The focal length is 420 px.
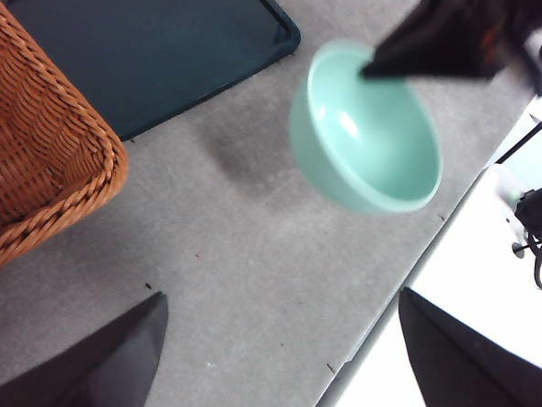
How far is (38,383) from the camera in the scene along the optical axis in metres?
0.078

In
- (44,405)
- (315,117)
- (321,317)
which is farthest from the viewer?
(321,317)

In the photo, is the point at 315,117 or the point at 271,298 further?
the point at 271,298

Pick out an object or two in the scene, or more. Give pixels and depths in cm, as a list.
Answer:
- bowl (370, 128): 35.0 cm
- black tray (150, 44): 39.3 cm

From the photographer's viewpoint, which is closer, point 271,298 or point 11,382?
point 11,382

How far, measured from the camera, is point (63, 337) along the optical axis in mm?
278

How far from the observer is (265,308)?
0.338 metres

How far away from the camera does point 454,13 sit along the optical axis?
258mm

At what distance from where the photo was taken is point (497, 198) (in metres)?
0.509

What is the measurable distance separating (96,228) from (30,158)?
6.7 centimetres

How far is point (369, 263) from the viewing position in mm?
396

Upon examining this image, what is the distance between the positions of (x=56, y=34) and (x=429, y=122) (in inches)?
12.44

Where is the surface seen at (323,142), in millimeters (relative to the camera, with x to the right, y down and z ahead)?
(32, -38, 257)

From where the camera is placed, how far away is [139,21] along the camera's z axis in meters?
0.399

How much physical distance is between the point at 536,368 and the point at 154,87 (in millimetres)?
361

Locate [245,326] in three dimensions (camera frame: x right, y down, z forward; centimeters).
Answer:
(-2.0, 9.6, 32.7)

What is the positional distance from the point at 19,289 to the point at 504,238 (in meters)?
0.484

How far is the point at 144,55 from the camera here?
0.386 meters
